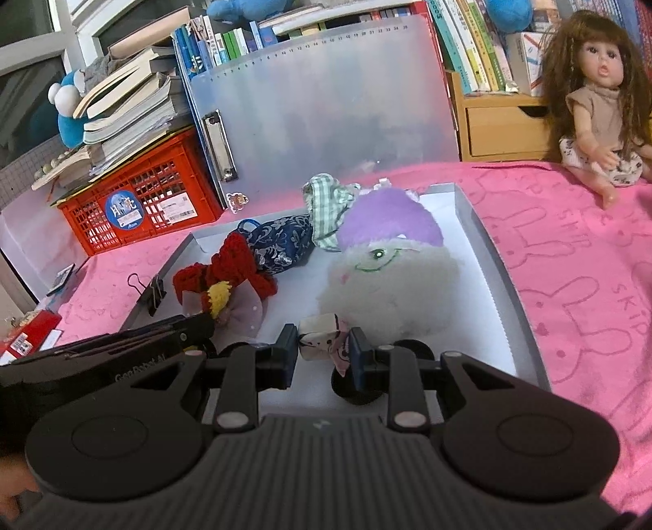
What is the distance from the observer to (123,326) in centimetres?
22.6

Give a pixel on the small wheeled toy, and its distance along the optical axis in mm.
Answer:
(322, 336), 138 mm

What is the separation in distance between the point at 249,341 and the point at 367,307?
3.91 inches

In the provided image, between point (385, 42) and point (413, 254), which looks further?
point (385, 42)

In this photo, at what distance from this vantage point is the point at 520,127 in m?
0.33

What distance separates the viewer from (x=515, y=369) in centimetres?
14.1

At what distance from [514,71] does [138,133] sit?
570mm

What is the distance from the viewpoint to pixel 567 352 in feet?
0.45

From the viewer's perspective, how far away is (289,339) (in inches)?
4.67

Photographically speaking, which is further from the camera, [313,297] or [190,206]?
[190,206]

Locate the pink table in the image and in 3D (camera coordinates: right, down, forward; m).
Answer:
(571, 245), at (0.220, -0.013, 0.203)

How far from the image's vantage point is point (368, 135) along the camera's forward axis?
0.37m

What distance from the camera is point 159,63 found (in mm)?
312

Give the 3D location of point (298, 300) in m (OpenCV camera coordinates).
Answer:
(-0.020, 0.033, 0.244)

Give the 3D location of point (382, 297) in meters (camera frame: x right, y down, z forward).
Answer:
(0.035, 0.022, 0.177)

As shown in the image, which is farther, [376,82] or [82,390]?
[376,82]

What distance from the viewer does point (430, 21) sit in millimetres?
273

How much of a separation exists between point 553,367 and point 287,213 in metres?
0.28

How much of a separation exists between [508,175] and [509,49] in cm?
21.6
